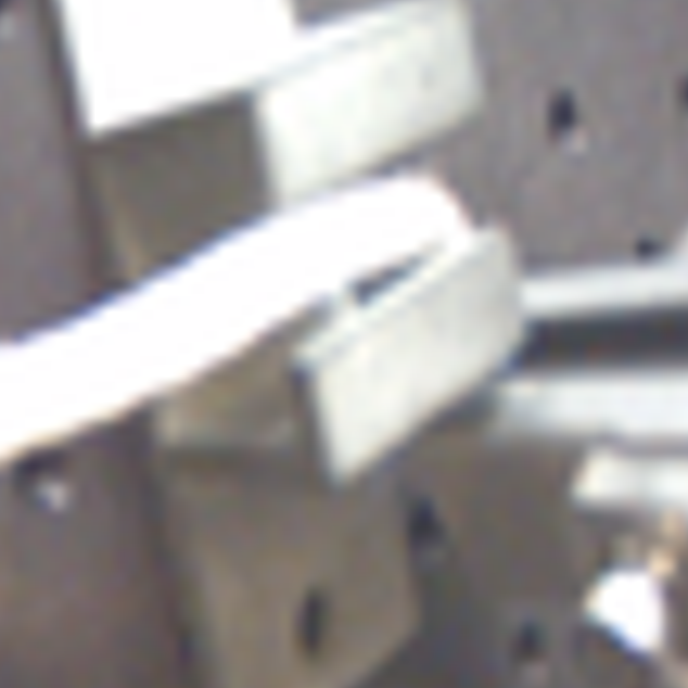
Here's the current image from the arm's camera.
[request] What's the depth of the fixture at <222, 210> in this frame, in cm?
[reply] 12.0
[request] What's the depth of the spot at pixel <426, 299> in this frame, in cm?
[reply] 12.4
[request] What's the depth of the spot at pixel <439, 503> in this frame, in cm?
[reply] 13.6
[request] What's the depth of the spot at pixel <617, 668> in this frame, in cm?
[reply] 10.9
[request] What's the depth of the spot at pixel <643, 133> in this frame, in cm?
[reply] 19.7
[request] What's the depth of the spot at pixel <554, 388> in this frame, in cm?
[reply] 12.4
